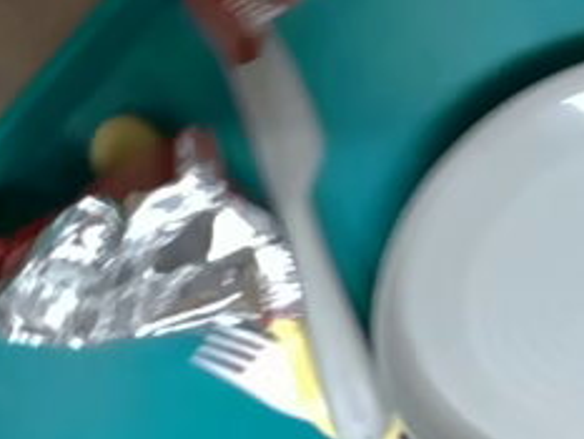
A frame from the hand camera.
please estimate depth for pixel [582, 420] It's 32 centimetres away.
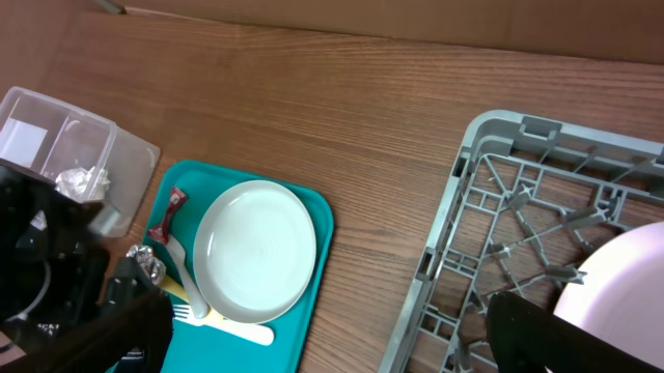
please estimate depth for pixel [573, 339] It's 6 centimetres away.
